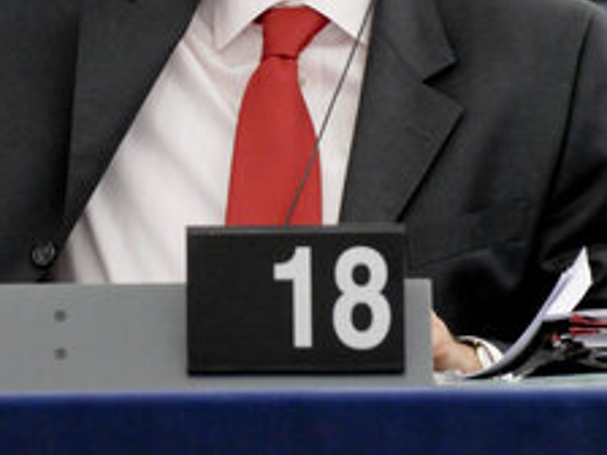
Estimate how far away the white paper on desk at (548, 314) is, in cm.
472.0
